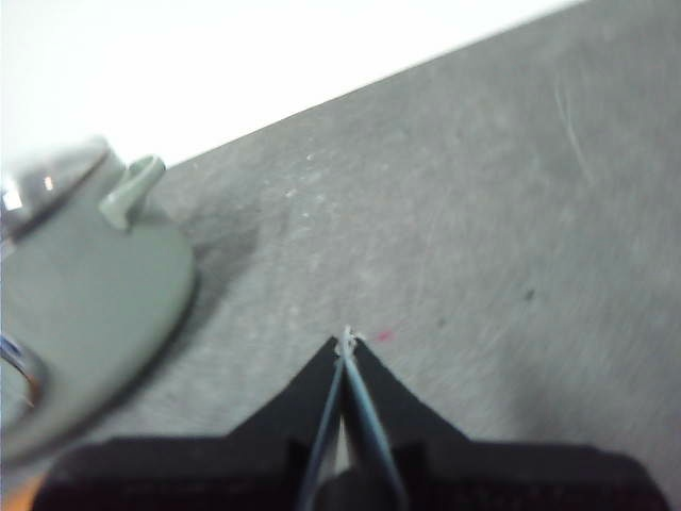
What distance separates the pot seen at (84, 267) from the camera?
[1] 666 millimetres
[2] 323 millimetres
2
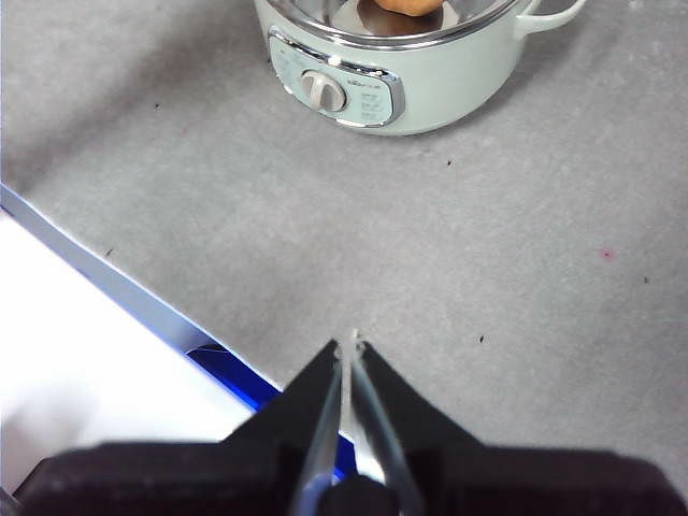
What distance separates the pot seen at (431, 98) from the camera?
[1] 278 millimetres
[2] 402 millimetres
2
